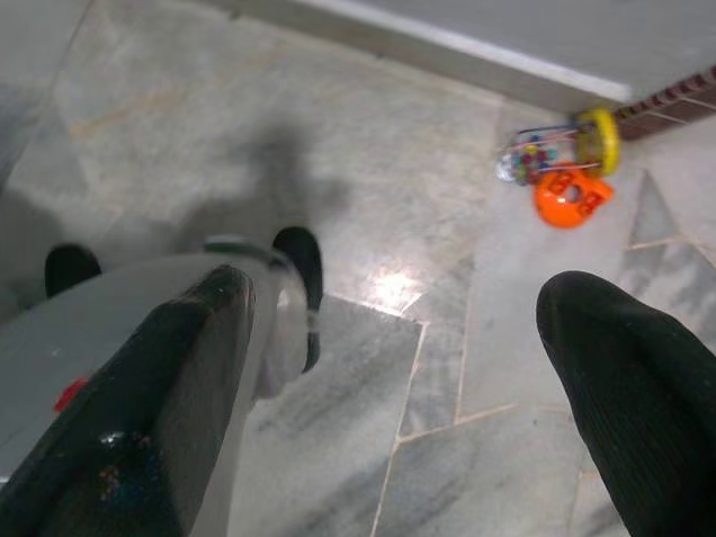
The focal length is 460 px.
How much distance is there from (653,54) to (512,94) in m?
0.180

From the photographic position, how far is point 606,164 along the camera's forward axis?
21.53 inches

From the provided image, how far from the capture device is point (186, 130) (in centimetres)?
61.0

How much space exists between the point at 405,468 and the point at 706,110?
567mm

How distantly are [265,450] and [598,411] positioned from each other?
636mm

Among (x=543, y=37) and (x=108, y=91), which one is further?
(x=108, y=91)

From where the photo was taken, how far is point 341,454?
64.7cm

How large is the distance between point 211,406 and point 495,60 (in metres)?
0.547

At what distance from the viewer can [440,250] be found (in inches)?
24.73

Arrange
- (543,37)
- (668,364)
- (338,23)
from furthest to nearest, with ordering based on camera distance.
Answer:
(338,23) → (543,37) → (668,364)

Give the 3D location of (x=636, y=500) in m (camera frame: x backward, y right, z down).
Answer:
(-0.069, 0.042, 0.035)

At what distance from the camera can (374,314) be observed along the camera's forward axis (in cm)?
63.3

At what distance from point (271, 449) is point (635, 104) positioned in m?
0.642

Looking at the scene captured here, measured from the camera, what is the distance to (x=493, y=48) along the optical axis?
51.3 cm

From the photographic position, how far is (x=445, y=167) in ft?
2.030

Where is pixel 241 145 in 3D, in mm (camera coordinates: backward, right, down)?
(-613, -158, -166)

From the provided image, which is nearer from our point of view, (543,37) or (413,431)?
(543,37)

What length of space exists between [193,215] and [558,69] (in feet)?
1.612

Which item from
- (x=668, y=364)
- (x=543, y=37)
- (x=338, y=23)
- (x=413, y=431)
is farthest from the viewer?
(x=413, y=431)

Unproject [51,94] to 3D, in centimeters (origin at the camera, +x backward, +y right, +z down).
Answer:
(-60.2, -41.1, -23.4)

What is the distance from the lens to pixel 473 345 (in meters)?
0.639

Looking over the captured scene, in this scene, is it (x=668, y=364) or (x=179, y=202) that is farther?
(x=179, y=202)

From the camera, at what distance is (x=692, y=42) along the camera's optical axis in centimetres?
40.4
